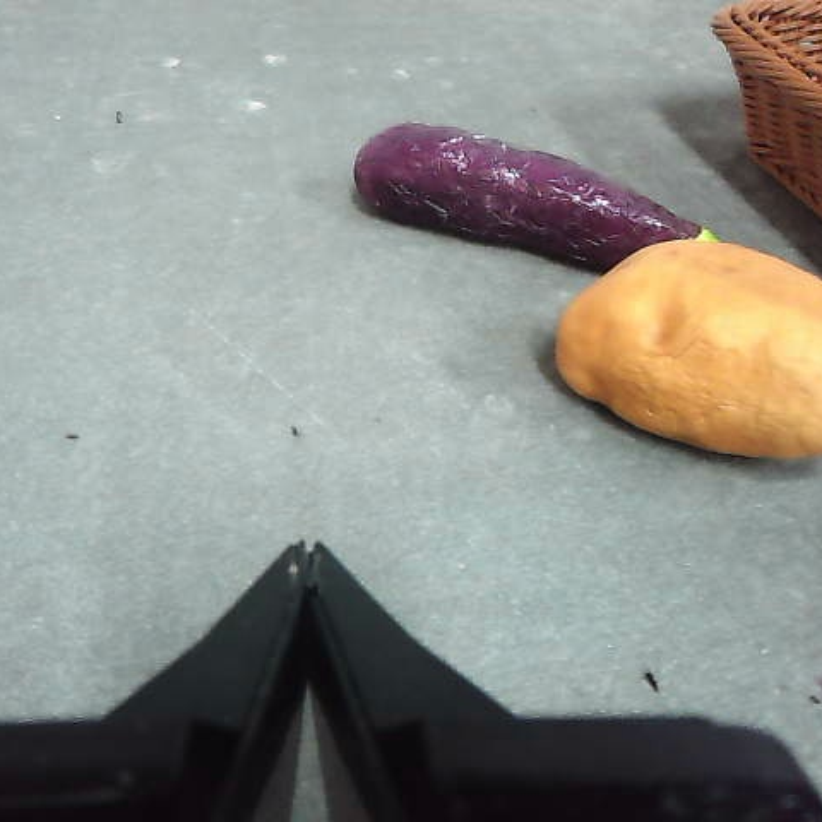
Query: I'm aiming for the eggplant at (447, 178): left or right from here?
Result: Right
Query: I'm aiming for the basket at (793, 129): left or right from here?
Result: Right
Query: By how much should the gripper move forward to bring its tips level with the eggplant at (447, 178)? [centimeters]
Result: 22.7 cm
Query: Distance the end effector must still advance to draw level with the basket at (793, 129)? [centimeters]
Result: 25.8 cm
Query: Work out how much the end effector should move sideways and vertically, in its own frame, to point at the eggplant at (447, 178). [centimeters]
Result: Right by 6.0 cm, then up by 4.9 cm
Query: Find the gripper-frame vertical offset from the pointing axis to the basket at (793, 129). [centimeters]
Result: Up by 6.8 cm
